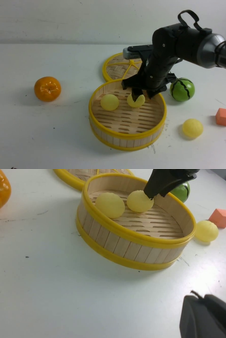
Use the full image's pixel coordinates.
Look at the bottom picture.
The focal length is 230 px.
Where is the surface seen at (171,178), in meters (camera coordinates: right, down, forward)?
(0.096, -0.123, 0.380)

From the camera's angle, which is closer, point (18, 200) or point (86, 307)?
point (86, 307)

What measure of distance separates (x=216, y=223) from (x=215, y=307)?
55.2 cm

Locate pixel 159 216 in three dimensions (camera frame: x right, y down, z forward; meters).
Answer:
(0.096, -0.076, 0.474)

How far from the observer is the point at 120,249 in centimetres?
36.7

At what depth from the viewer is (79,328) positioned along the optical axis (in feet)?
0.911

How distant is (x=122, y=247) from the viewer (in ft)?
1.187

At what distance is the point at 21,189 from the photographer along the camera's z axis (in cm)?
45.2

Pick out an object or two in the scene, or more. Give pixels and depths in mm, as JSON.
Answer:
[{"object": "basket", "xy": [125, 246], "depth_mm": 360}]

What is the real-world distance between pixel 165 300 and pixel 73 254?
16.2 cm

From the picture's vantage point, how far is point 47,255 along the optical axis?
34.7cm

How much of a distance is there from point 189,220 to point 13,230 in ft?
1.041

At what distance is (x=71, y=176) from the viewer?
1.698 feet

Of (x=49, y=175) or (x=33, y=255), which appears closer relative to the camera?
(x=33, y=255)

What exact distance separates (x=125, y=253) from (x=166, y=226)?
5.24 inches

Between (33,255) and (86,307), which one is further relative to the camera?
(33,255)

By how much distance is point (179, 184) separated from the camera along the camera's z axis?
1.258ft

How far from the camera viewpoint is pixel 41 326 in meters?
0.265
